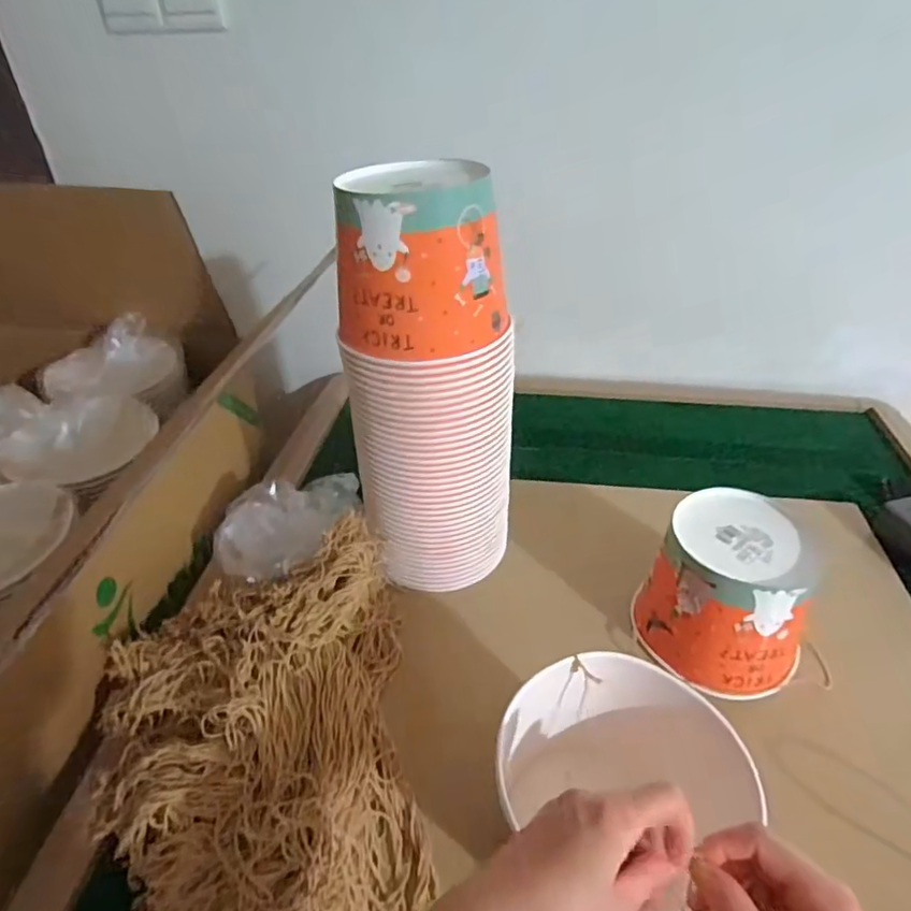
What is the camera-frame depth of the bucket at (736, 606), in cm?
58.8
